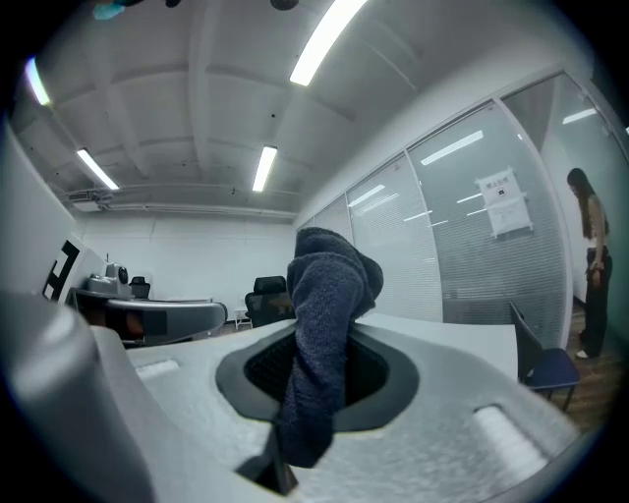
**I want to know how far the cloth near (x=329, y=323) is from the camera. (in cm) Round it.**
8

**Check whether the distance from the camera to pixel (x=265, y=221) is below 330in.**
Yes

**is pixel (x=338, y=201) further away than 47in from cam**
Yes

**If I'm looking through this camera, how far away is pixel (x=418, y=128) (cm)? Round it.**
127

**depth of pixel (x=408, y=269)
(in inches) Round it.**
59

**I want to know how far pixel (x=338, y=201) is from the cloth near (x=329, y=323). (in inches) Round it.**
106

